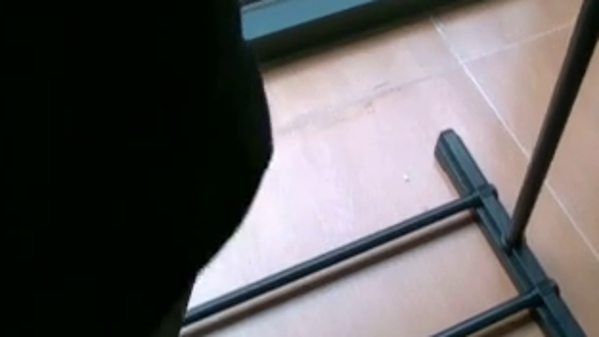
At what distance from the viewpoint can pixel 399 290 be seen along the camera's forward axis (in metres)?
0.743

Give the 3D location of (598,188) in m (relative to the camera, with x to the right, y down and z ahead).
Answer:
(0.397, 0.025, 0.786)

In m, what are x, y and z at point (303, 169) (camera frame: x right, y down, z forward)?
(0.008, 0.002, 0.854)

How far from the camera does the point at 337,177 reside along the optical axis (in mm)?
841

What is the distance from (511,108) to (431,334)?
0.360 metres

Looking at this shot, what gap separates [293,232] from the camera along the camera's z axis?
803mm

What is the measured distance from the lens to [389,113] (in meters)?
0.889

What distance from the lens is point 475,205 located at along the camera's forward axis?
770 mm

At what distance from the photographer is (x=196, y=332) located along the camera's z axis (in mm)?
750

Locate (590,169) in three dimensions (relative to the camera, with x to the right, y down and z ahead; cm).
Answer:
(39.5, 0.0, 80.4)

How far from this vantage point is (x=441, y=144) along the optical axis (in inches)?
32.38

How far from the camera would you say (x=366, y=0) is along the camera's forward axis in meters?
0.929

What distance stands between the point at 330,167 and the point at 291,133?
0.079 metres

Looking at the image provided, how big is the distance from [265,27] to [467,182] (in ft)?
1.201

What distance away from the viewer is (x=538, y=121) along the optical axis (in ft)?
2.830

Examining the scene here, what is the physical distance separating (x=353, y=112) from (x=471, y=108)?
0.171m

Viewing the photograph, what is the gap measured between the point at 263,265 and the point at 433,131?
0.982ft

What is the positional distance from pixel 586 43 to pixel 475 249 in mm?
389
